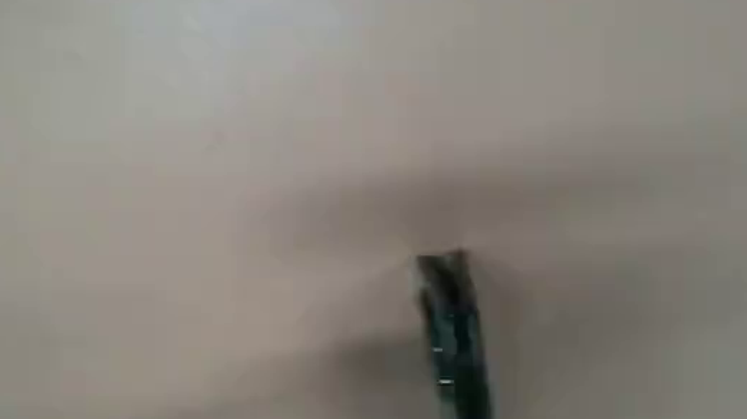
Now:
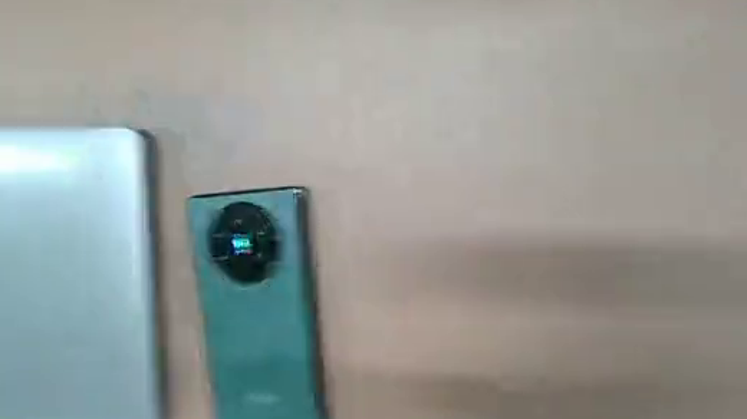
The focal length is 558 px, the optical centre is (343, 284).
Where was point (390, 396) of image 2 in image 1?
[168, 39]
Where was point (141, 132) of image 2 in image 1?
out of view
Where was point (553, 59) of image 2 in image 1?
out of view
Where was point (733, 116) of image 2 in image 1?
out of view
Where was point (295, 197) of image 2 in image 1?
out of view
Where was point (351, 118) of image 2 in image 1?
out of view
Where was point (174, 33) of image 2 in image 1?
out of view
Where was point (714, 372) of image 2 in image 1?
out of view
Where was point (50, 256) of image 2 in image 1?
out of view
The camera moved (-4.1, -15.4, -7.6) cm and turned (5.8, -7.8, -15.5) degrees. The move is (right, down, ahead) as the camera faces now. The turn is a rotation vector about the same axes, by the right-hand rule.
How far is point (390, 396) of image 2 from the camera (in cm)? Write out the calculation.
Match in image 1: (168, 39)
Lens distortion: small
With the camera's turn undone = (168, 39) rotated by (-5.8, 7.8, 15.5) degrees = (312, 83)
Disparity in y = 83 - 396 = -313 px
Pixels from centre = 83 - 284 = -201 px
Depth = (focal length * move down - pixels from centre * move ahead) / disparity = (558 * (-15.4) - (-201) * (-7.6)) / (-313) = (-8593.2 - 1527.6) / (-313) = -10120.8 / (-313) = 32.3 cm
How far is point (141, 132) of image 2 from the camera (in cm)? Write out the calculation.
Match in image 1: out of view, so can't triangulate
Estimated depth ≈ 33.2 cm
